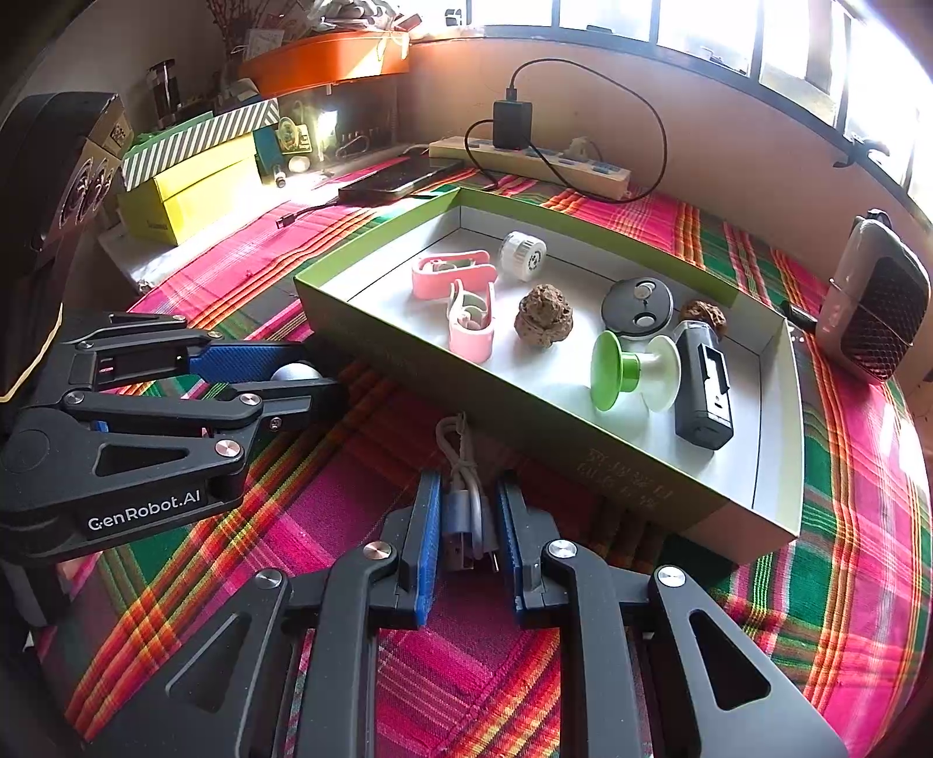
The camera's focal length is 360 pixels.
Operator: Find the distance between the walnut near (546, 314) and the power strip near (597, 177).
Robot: Around 11.2 in.
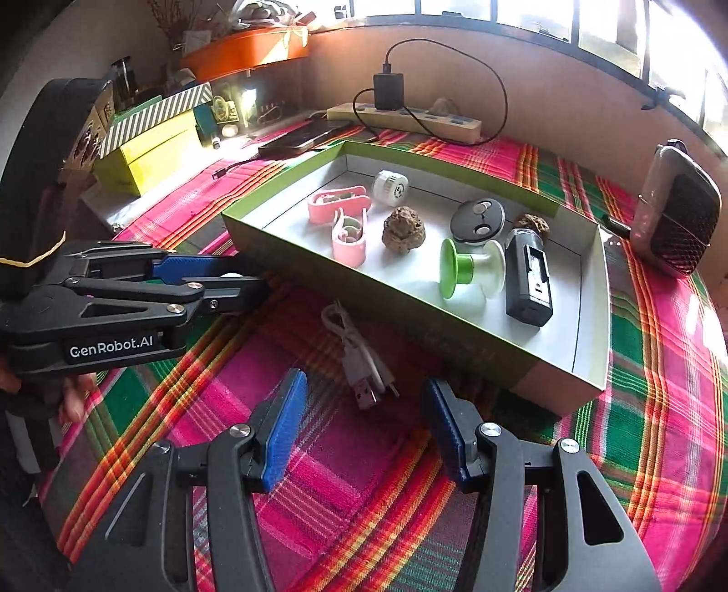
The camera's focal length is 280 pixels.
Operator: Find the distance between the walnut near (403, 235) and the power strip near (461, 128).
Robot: Around 11.2 in.
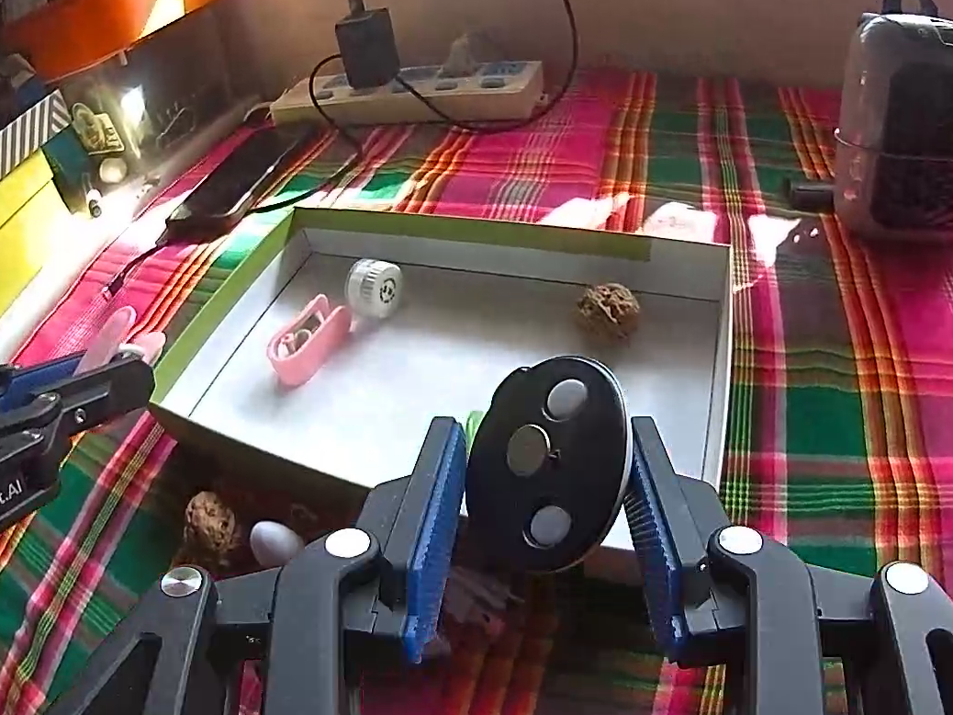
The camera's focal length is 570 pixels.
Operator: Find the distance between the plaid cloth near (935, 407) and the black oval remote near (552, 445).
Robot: Around 8.0 in.
